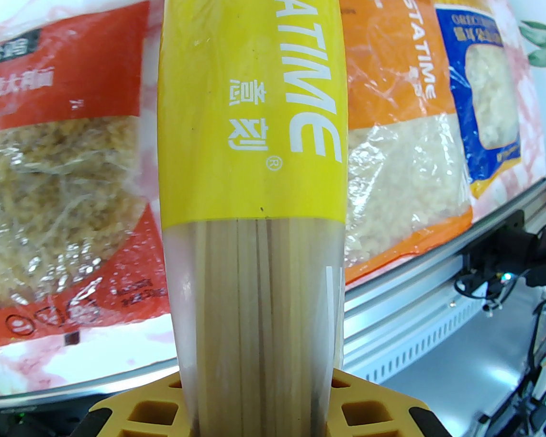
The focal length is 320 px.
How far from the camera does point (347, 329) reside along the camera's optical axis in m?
0.29

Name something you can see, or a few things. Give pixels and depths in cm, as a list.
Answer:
- yellow spaghetti pack [252, 165]: 5.9 cm

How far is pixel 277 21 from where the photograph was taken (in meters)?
0.06

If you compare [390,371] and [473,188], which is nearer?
[473,188]

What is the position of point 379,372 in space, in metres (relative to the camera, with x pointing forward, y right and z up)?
(0.317, 0.121, -0.171)

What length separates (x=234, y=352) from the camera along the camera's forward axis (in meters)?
0.06

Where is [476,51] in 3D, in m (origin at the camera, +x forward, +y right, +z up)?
(0.270, 0.236, 0.190)

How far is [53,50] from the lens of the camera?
0.13 meters

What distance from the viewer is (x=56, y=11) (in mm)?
154

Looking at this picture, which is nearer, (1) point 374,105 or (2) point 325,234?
(2) point 325,234

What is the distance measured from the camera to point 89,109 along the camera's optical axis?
150 millimetres

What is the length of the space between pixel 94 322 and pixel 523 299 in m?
0.71

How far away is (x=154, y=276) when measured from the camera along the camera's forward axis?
19.3 cm

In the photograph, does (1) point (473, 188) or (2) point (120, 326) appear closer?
(2) point (120, 326)

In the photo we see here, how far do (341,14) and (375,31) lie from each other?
0.03 metres

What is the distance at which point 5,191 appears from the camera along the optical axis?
13.1cm

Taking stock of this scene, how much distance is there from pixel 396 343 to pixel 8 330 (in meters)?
0.36
